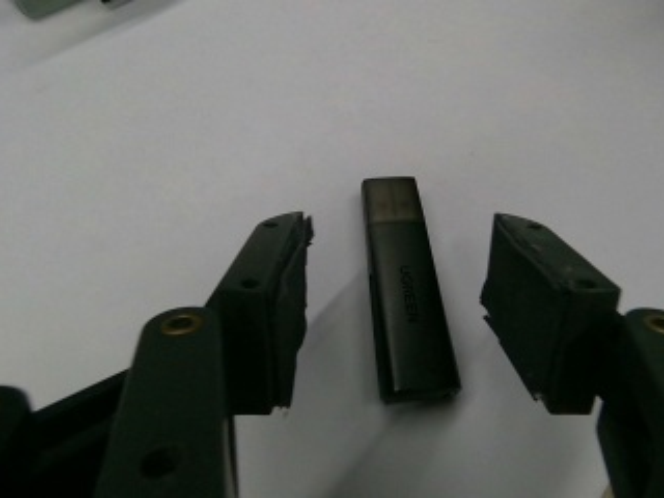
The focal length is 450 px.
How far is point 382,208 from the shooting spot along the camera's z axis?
0.406 ft

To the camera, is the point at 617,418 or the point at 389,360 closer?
the point at 617,418

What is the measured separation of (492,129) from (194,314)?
0.121 m

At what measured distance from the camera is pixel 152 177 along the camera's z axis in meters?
0.139

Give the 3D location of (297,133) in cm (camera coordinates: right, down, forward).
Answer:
(-1.1, -3.7, 14.8)

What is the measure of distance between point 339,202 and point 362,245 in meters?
0.016

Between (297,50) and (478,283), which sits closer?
(478,283)

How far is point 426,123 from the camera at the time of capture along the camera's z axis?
150 millimetres

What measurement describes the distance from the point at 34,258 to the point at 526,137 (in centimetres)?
15.2

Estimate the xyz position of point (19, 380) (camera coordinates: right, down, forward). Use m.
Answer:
(-0.072, 0.031, 0.110)

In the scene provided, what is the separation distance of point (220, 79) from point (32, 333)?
9.7cm

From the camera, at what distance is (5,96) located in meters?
0.156

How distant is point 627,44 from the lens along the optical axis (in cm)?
17.2

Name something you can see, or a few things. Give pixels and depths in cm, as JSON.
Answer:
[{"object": "dark USB stick", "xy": [407, 297], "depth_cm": 11.0}]

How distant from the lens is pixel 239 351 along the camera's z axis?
73mm

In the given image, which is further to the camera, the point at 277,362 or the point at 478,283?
the point at 478,283

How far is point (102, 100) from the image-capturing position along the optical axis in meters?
0.155

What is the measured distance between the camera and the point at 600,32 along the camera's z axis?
176mm
